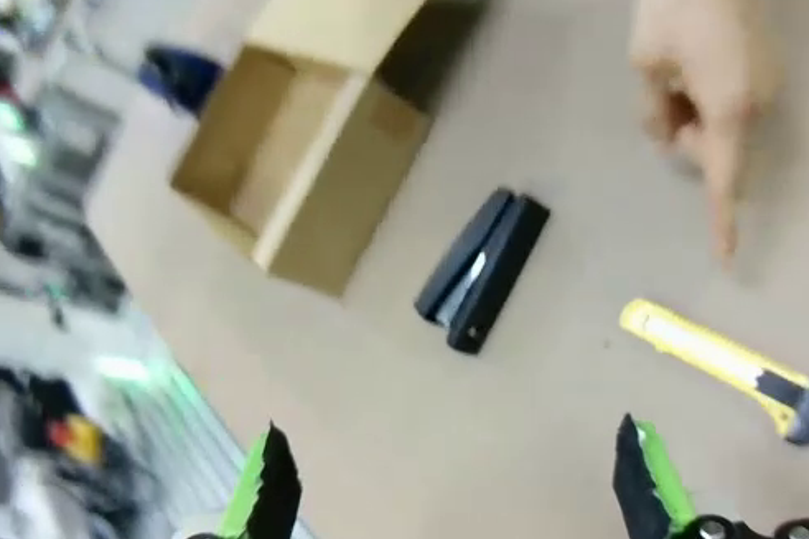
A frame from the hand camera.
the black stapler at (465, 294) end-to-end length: 10.7 cm.
